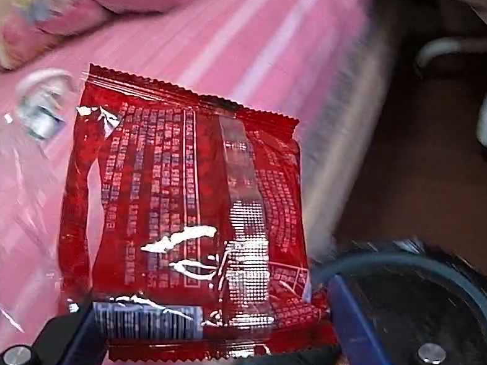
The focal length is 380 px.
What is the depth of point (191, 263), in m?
0.108
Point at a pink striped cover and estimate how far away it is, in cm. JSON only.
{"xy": [269, 41], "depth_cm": 49.8}
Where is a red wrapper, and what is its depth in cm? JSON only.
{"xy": [183, 239], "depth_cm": 11.2}
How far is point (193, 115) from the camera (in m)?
0.145
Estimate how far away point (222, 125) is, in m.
0.144
